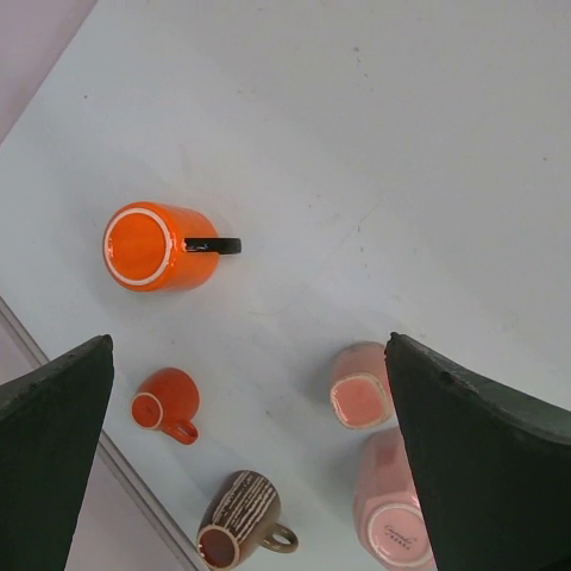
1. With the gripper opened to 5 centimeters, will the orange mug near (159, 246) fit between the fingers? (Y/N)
N
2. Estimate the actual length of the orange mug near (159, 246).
12.7 centimeters
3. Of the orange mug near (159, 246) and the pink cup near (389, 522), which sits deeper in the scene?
the orange mug
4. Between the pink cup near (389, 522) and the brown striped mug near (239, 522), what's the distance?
14.1 centimeters
